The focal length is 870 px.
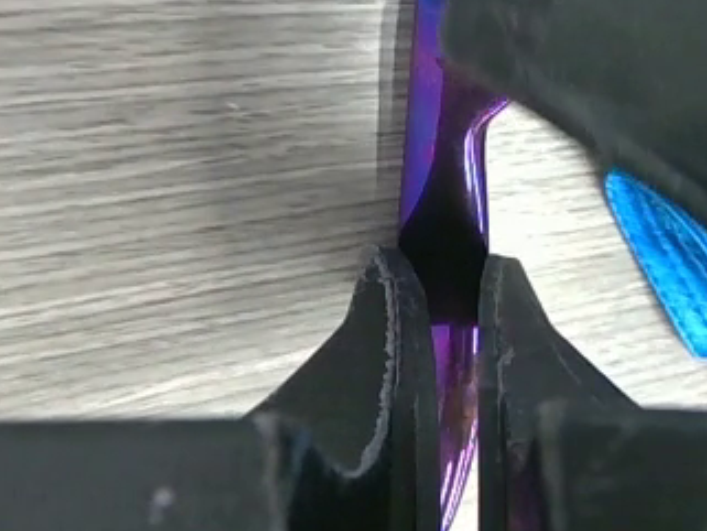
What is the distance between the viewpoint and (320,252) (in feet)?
0.493

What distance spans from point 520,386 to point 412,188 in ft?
0.203

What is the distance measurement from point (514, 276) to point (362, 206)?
0.101 feet

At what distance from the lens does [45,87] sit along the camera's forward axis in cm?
12.7

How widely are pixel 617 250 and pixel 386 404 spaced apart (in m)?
0.096

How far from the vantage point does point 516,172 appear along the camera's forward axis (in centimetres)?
15.3

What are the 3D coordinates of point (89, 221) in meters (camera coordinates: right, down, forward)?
(-0.040, -0.007, 0.137)

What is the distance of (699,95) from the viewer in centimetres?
7.0

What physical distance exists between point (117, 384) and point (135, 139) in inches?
1.66

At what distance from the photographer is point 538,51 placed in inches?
3.07

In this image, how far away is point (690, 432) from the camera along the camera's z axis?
33 mm

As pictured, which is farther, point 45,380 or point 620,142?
point 45,380

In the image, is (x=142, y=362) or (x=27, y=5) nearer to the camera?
(x=27, y=5)

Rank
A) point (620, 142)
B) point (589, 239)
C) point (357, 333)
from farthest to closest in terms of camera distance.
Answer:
point (589, 239) > point (357, 333) > point (620, 142)

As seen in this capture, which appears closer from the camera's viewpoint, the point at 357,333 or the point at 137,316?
the point at 357,333

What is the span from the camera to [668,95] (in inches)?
2.81

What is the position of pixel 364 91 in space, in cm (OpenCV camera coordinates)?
(0.2, -2.8, 13.9)

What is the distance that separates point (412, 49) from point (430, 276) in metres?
0.039

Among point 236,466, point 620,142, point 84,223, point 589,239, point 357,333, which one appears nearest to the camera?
point 236,466

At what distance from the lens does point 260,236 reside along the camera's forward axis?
0.479 feet

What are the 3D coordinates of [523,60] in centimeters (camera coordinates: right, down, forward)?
(1.6, -1.9, 8.0)

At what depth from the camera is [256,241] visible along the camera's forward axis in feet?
0.479

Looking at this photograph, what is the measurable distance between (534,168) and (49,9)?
3.27 inches
